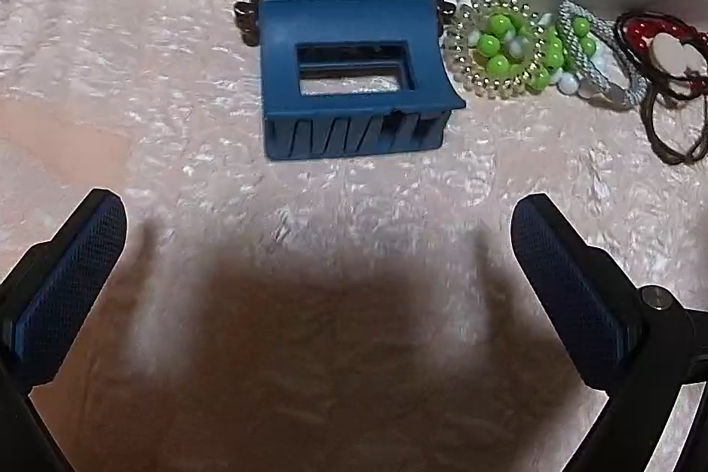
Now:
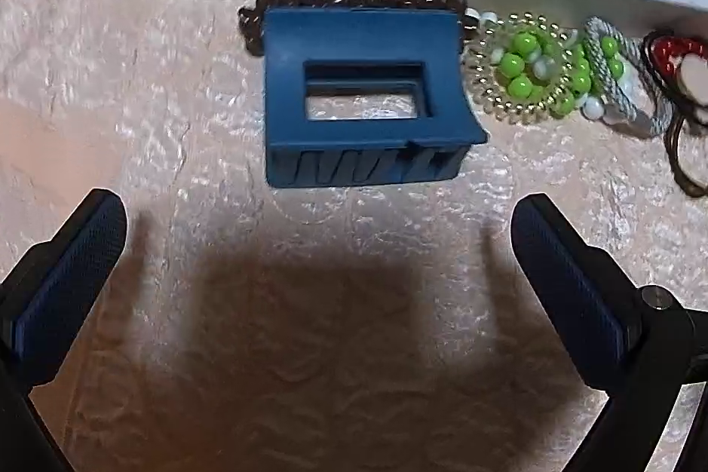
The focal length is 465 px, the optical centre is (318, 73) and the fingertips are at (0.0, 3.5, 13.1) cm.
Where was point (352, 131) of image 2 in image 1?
[341, 102]
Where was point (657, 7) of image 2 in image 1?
out of view
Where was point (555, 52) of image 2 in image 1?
[528, 32]
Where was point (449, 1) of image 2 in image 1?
out of view
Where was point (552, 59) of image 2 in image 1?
[526, 39]
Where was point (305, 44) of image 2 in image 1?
[297, 29]
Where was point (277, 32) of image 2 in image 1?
[271, 18]
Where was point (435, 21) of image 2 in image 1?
[416, 5]
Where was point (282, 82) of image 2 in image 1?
[277, 61]
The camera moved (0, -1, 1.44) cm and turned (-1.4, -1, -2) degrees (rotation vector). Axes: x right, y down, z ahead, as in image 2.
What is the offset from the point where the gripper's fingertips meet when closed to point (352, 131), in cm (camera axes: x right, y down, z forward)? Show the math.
In image 1: (341, 102)
Lens distortion: small
With the camera's turn undone = (341, 102) rotated by (1.4, 1, 2) degrees = (348, 92)
Shift in y = 92 - 131 = -39 px
Pixels from centre = 92 - 73 = 19 px
Depth = (focal length * move down - pixels from centre * move ahead) / shift = (465 * (-1) - 19 * 1.44) / (-39) = (-465 - 27.36) / (-39) = -492.36 / (-39) = 12.6 cm
Right of the camera = (x - centre x) * depth / focal length = (352 - 318) * 12.6 / 465 = 0.9 cm
Down from the camera = (y - centre y) * depth / focal length = (131 - 73) * 12.6 / 465 = 1.6 cm
Offset = (right, down, depth) - fingertips = (0.9, 1.6, 12.6) - (0.0, 3.5, 13.1) = (0.9, -1.9, -0.5) cm
Would the fingertips close on that exact spot? no
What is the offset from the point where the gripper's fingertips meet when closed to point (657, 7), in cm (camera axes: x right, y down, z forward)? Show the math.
In image 1: out of view, so can't triangulate
Depth by eye ~ 16.8 cm
Right of the camera ~ 15.3 cm
Down from the camera ~ -3.0 cm
Offset = (right, down, depth) - fingertips = (15.3, -3.0, 16.8) - (0.0, 3.5, 13.1) = (15.3, -6.5, 3.7) cm
Would the fingertips close on that exact spot? no
